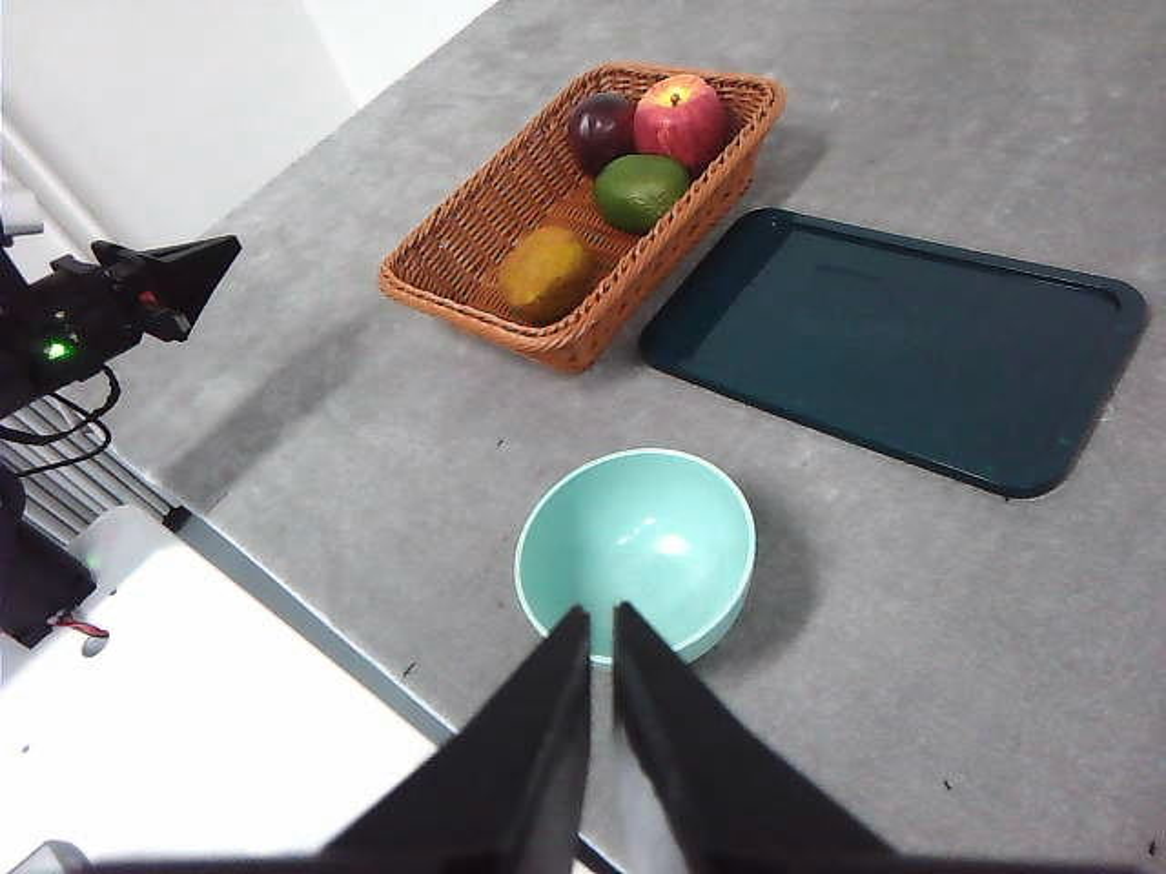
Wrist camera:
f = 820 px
<question>Determine whether the mint-teal bowl located at <649, 528> is down or up from the basket located at <443, 268> in the image.</question>
<answer>down</answer>
<question>Is the basket located at <443, 268> to the left or right of the mint-teal bowl located at <649, 528> in the image?</question>
<answer>left</answer>
<question>To bring the dark green rectangular plate located at <961, 363> over to the mint-teal bowl located at <649, 528>, does the robot need to move it down or up in the image?</question>
<answer>down</answer>
<question>Which horizontal direction in the frame leads the dark green rectangular plate located at <961, 363> to the basket located at <443, 268>?</question>
<answer>left</answer>
